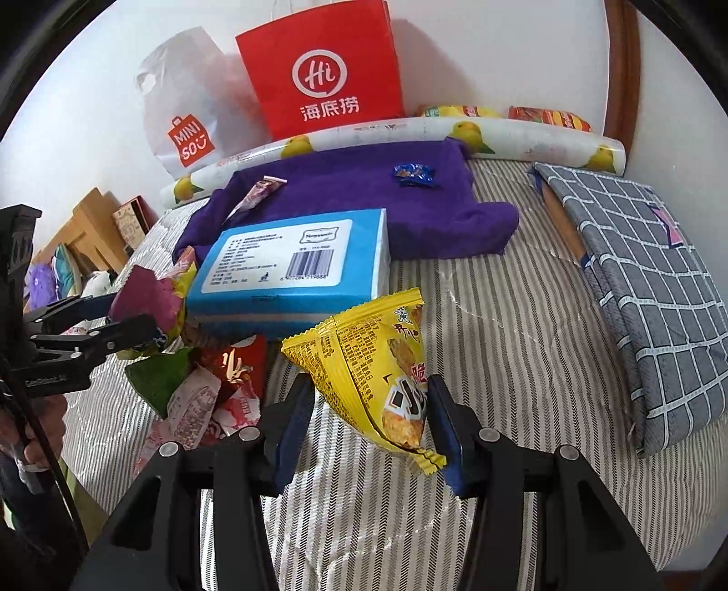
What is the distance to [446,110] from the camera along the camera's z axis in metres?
0.38

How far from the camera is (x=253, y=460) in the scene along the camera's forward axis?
0.214 ft

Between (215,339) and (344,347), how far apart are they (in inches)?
7.15

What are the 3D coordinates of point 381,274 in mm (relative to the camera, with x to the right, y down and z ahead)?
(7, -22, 175)

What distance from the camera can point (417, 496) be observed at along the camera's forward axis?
0.14m

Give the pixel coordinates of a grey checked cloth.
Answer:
(637, 273)

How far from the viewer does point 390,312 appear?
0.12 metres

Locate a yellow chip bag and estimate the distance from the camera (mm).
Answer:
[378,364], 98 mm

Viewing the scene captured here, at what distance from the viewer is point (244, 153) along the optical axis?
37.5cm

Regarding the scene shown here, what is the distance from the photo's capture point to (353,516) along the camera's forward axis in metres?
0.14

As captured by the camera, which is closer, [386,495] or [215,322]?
[386,495]

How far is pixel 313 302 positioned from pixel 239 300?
0.06 m

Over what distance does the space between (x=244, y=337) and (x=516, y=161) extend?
43.9cm

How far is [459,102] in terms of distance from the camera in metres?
0.41

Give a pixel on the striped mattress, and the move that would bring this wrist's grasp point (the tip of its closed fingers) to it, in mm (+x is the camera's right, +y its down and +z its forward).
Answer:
(501, 346), offset (95, -10, 58)

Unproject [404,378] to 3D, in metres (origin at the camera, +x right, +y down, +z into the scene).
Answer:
(0.013, 0.025, 0.097)

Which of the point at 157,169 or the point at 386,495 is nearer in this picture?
the point at 386,495

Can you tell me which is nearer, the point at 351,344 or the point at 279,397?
the point at 351,344

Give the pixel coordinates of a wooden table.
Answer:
(87,227)

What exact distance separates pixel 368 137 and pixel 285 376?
0.33 meters

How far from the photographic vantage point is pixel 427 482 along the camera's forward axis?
141 millimetres
